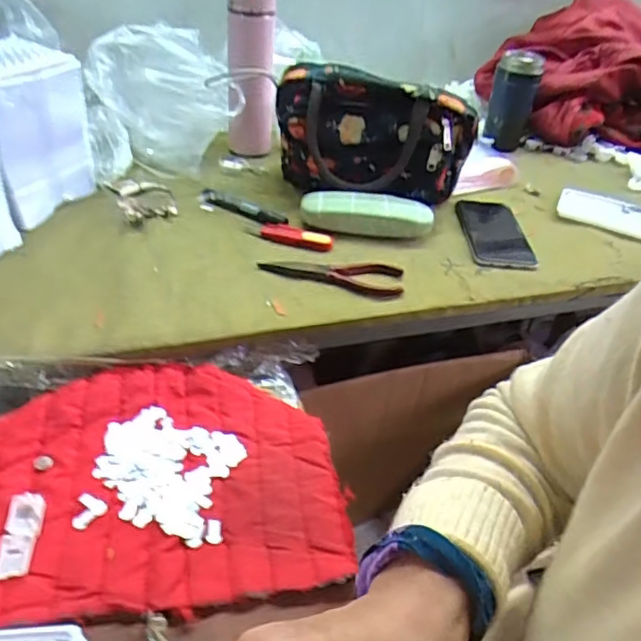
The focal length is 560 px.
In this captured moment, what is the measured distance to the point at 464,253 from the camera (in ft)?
2.227

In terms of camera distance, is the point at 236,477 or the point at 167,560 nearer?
the point at 167,560

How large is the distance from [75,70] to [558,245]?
0.633m

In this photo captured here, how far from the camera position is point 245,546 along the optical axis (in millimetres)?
396

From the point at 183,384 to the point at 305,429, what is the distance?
116 millimetres

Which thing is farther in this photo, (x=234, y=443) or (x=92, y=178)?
(x=92, y=178)

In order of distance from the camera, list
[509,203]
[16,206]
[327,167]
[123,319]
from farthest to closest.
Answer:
[509,203], [327,167], [16,206], [123,319]

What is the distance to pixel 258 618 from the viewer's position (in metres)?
0.364

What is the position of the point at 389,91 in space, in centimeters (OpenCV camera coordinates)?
(8.4, -28.0, 69.2)

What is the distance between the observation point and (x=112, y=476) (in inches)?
16.77

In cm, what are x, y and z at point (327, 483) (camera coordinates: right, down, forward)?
(0.5, 12.8, 44.2)

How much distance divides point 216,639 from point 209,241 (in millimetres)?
430

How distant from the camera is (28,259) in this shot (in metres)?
0.593

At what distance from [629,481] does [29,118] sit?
65.3cm

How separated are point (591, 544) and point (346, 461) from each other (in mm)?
732

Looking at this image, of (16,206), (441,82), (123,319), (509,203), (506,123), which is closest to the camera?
(123,319)

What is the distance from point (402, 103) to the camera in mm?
691

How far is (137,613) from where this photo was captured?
355mm

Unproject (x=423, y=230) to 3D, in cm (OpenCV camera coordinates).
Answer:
(12.4, -10.9, 68.2)

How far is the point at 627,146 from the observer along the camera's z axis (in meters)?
1.029

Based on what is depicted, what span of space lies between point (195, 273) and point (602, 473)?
43.5 centimetres

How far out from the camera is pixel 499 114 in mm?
972
